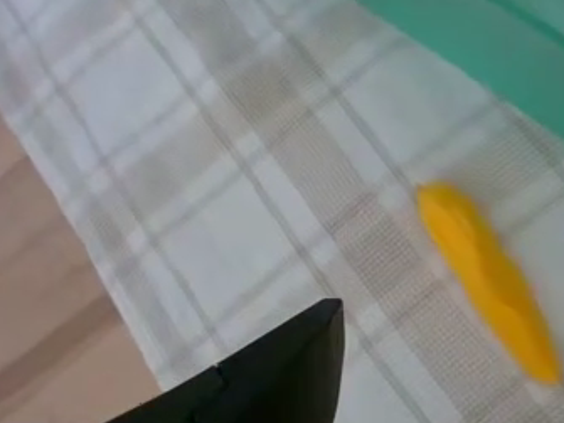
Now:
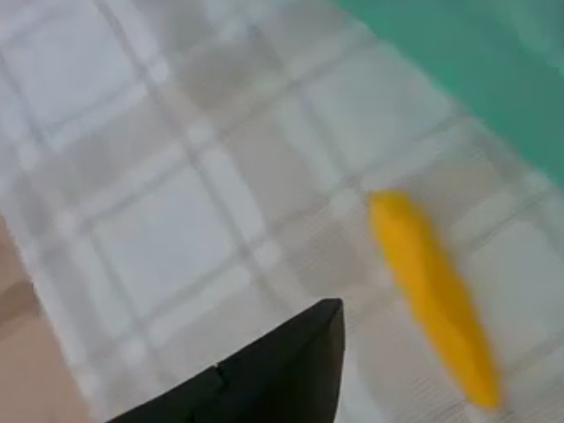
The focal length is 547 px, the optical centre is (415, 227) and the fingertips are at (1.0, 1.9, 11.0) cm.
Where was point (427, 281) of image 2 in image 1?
[479, 264]
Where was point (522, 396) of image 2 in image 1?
out of view
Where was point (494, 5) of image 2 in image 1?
out of view
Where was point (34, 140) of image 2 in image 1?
[99, 165]
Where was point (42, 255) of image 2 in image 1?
[117, 269]
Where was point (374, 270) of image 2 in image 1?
[427, 257]
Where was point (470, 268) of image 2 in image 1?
[521, 249]
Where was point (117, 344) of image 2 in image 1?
[191, 347]
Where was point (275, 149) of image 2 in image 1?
[321, 152]
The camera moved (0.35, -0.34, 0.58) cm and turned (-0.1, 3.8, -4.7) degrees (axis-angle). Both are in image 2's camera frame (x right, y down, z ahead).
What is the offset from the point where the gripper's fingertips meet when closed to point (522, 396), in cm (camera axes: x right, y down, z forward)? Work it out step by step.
Same point in image 1: out of view, so can't triangulate
Depth by eye ≈ 14.5 cm
Right of the camera = (x − centre x) × depth ÷ focal length = (522 − 415) × 14.5 ÷ 547 = 2.8 cm
Down from the camera = (y − centre y) × depth ÷ focal length = (396 − 227) × 14.5 ÷ 547 = 4.5 cm
From the fingertips = (right, down, depth) − fingertips = (2.8, 4.5, 14.5) − (1.0, 1.9, 11.0) = (1.8, 2.6, 3.5) cm
Between the fingers? no
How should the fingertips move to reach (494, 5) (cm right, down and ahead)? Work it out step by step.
Same point in image 1: out of view, so can't triangulate
Depth by eye ≈ 16.8 cm
Right of the camera = (x − centre x) × depth ÷ focal length = (494 − 415) × 16.8 ÷ 547 = 2.4 cm
Down from the camera = (y − centre y) × depth ÷ focal length = (5 − 227) × 16.8 ÷ 547 = -6.8 cm
From the fingertips = (right, down, depth) − fingertips = (2.4, -6.8, 16.8) − (1.0, 1.9, 11.0) = (1.4, -8.7, 5.8) cm
Between the fingers? no
